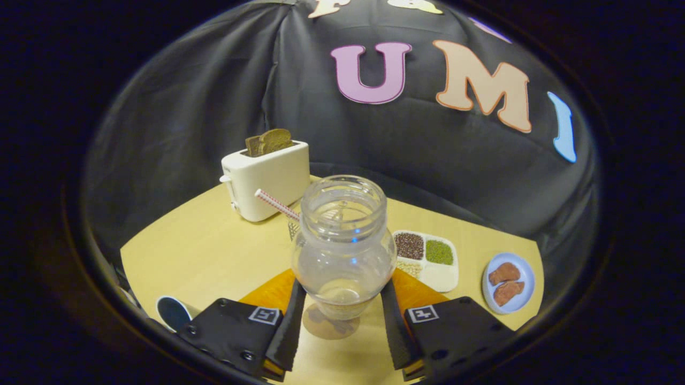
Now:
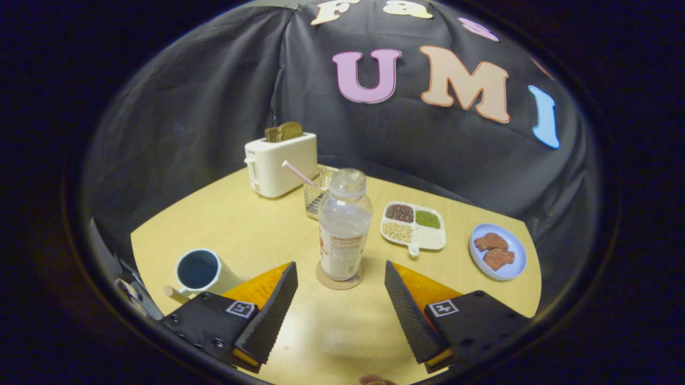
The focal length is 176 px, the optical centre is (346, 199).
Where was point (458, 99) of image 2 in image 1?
[478, 103]
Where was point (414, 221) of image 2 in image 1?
[424, 257]
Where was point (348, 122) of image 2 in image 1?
[348, 126]
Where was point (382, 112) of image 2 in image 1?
[388, 115]
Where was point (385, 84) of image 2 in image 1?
[392, 82]
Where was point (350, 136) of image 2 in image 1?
[349, 142]
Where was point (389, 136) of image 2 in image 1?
[395, 143]
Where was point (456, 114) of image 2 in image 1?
[474, 120]
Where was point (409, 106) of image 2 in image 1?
[420, 109]
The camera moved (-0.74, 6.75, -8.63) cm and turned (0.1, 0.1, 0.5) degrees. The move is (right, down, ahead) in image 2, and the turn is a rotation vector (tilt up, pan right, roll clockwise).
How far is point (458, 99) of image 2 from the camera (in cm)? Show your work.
Same point in image 1: (478, 103)
Lens distortion: too large to triangulate
Estimated depth ≈ 41.6 cm
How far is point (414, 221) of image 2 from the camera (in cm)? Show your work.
Same point in image 1: (424, 257)
Lens distortion: too large to triangulate
Estimated depth ≈ 37.6 cm
